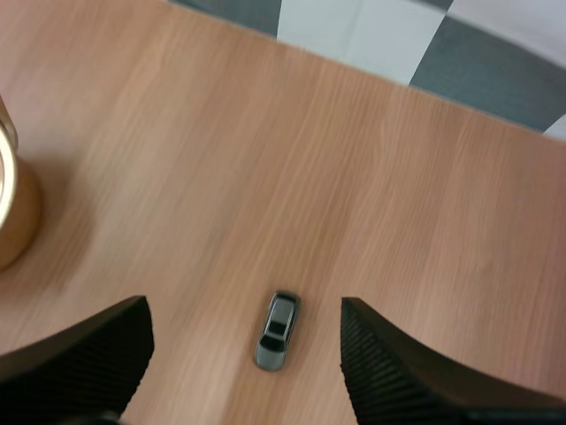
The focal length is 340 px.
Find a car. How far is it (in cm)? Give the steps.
Position in the image: (271, 347)
Endpoints: (265, 369), (289, 292)
Apparent size = sqrt((289 - 265)^2 + (369 - 292)^2) = 81 px
Physical size: about 6.7 cm
Depth = focal length * physical size / apparent size = 340 * 6.7 / 81 = 28.1 cm
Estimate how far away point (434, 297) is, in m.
0.321
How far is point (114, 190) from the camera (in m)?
0.332
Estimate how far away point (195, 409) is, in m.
0.288
